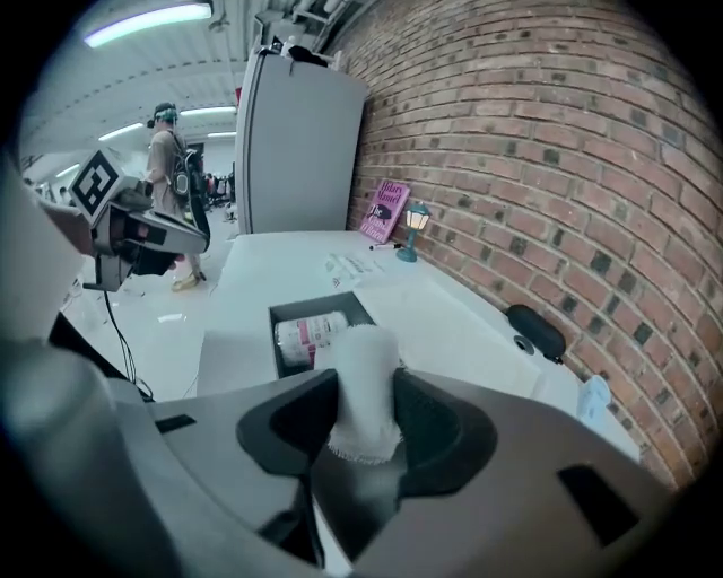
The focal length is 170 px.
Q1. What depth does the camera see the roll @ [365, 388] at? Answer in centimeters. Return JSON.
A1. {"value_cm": 9.6}

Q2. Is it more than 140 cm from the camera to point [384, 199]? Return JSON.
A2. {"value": false}

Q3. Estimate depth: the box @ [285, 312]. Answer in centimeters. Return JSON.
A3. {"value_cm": 19.7}

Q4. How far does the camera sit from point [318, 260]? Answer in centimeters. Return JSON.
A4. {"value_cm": 44.8}

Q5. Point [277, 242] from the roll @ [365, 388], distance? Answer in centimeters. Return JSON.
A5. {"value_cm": 55.2}

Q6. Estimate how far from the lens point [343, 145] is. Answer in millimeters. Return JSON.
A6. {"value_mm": 683}

